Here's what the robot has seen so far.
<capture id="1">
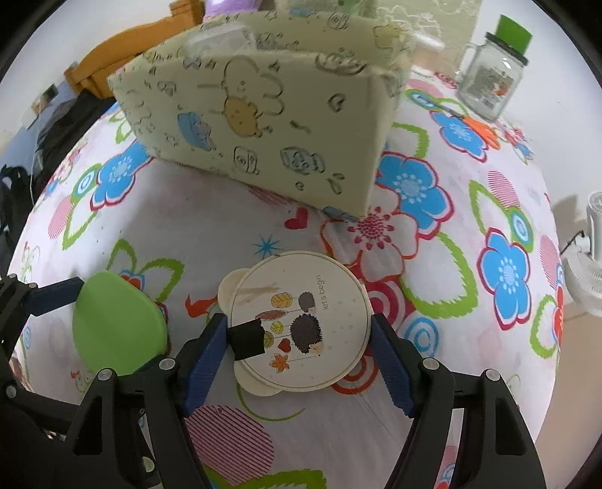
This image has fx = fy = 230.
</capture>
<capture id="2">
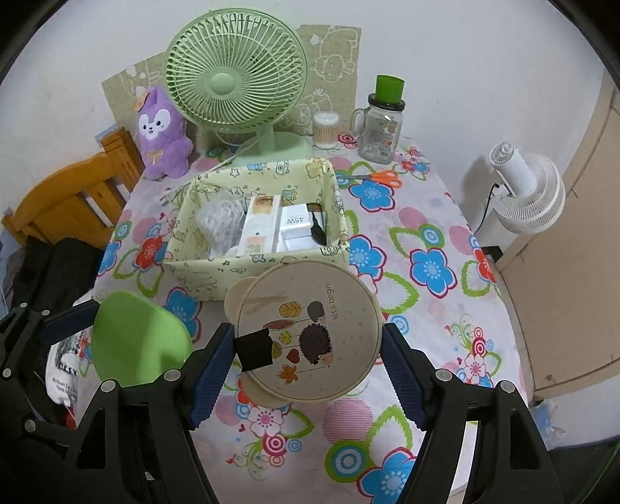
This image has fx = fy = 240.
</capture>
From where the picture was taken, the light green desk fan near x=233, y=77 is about 224 millimetres away.
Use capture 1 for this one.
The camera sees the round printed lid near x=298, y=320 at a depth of 112 millimetres.
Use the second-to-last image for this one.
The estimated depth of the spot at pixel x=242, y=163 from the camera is 128 millimetres.
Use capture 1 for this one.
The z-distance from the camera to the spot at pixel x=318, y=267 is 122 millimetres.
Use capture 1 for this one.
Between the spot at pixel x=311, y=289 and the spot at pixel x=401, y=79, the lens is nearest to the spot at pixel x=401, y=79.
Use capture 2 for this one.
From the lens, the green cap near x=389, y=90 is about 321 millimetres away.
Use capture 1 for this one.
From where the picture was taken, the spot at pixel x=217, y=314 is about 110 millimetres away.
